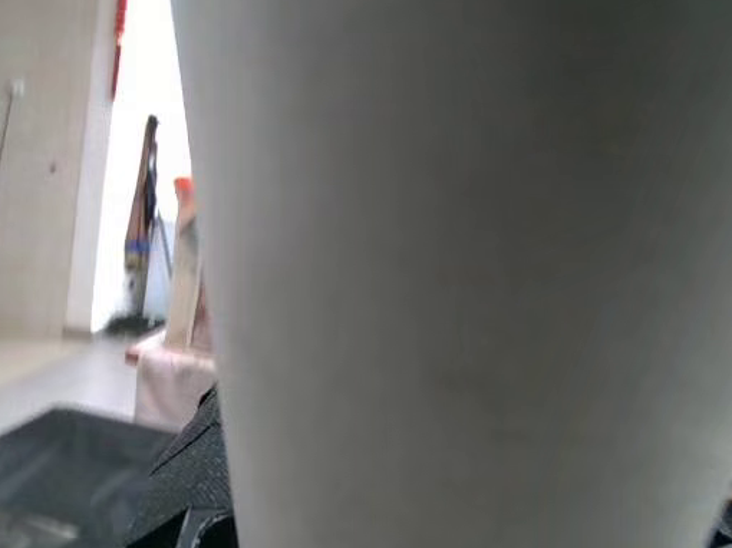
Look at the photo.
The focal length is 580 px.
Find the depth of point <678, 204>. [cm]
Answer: 4
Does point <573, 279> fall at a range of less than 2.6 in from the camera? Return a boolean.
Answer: true
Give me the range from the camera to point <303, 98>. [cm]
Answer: 4
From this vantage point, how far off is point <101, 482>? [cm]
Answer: 51
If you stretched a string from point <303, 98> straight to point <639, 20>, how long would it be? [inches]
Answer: 1
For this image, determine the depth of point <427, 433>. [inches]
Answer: 2
